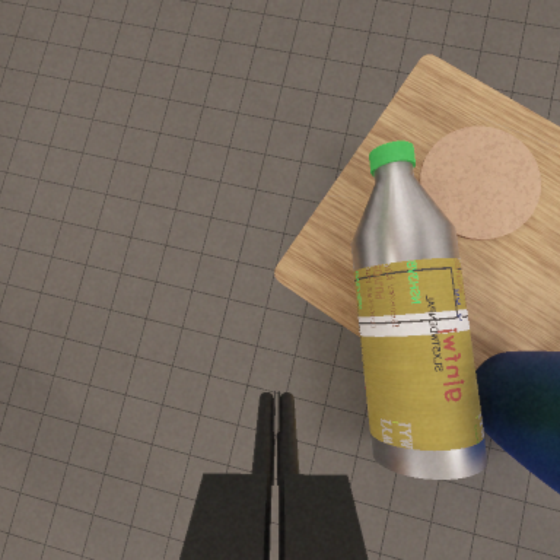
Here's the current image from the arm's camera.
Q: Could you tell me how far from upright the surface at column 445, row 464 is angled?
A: 89°
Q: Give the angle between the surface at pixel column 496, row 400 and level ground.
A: 86°
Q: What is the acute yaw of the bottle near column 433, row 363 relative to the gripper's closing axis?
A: 85°
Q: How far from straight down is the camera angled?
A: 7°
